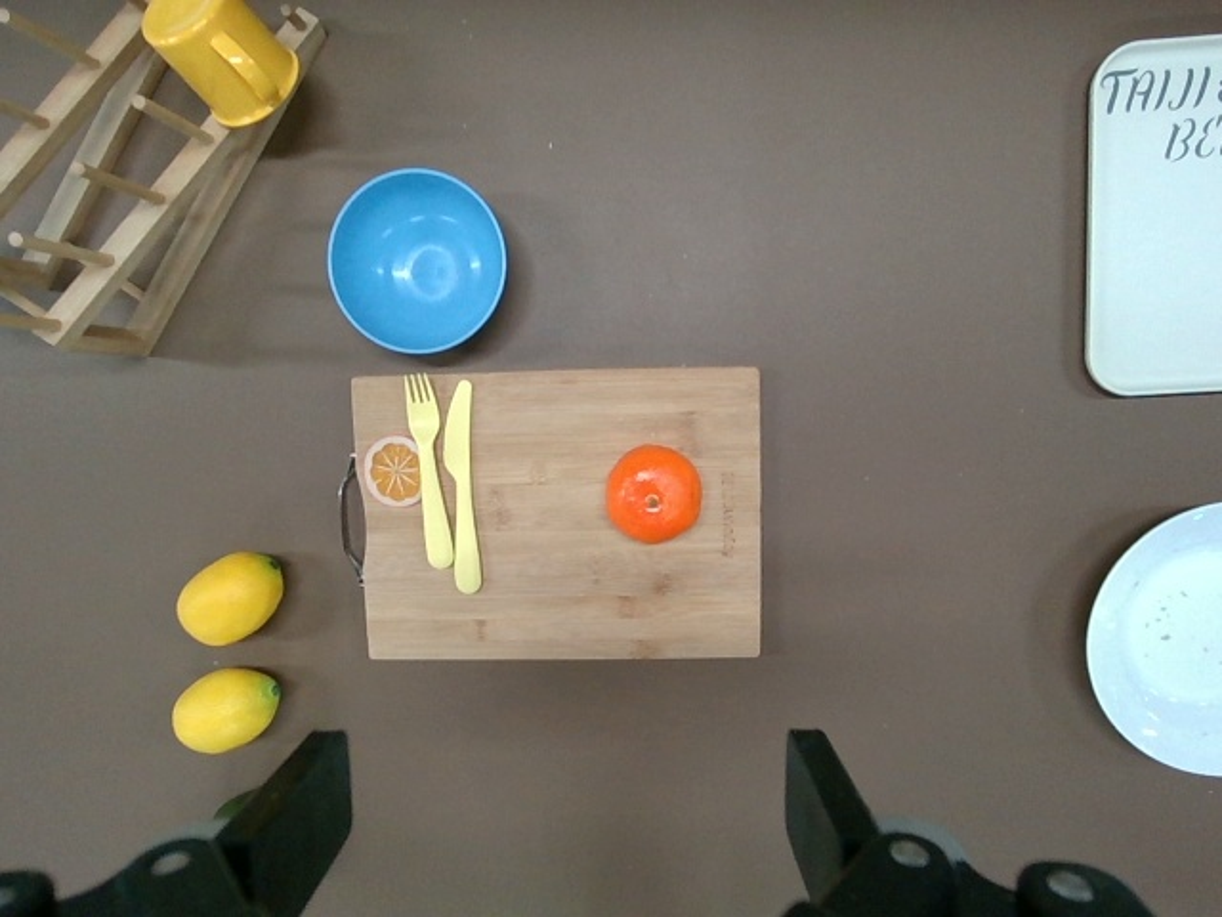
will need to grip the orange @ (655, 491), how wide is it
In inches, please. approx. 2.7 in
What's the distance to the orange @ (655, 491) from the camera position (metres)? approx. 0.542 m
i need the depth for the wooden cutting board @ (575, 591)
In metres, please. approx. 0.611 m
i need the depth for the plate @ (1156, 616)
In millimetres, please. approx. 603 mm
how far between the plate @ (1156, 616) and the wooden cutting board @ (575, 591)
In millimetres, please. approx. 478 mm
